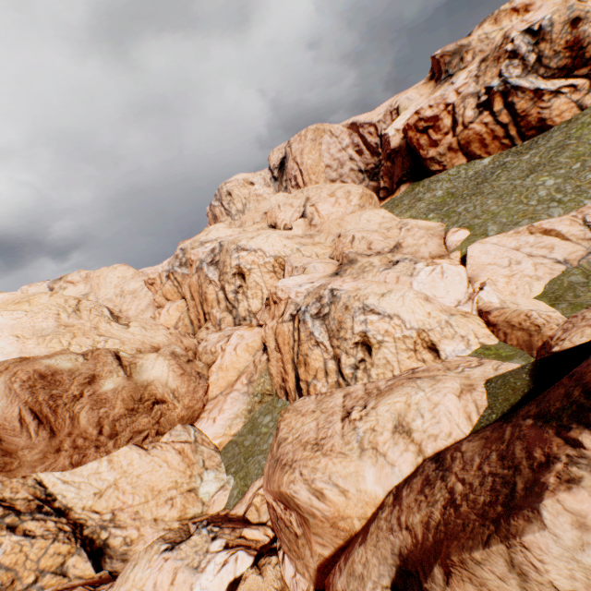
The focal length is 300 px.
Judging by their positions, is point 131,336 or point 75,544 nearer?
point 75,544

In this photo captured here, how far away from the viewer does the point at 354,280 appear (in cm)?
2456

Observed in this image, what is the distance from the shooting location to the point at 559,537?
205cm

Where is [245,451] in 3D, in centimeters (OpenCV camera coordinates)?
(-388, 1199, 2277)

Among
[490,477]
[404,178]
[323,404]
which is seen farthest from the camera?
[404,178]

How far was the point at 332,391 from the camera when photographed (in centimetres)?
756

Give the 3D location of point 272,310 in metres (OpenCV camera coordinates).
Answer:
(-2.25, 1.52, 29.44)

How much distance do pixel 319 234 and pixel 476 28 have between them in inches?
2057

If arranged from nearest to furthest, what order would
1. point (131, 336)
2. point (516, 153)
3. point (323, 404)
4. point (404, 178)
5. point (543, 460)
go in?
point (543, 460) → point (323, 404) → point (131, 336) → point (516, 153) → point (404, 178)

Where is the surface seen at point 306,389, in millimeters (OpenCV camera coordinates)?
(829, 7320, 23078)

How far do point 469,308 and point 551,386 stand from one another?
20646 mm

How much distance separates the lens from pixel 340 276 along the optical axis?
32.0m

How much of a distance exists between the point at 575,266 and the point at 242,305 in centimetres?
3557

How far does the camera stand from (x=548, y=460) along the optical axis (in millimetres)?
2643

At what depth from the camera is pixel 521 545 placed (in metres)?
2.16

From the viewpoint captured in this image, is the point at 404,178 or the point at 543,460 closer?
the point at 543,460

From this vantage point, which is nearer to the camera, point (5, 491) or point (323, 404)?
point (323, 404)

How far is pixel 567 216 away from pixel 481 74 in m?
33.5

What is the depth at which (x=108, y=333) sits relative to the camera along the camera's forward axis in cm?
2975

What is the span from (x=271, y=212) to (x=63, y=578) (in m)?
54.2

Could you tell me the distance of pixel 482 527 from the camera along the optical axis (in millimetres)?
2568

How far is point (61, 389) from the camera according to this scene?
1988cm

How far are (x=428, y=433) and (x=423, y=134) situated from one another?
195 feet
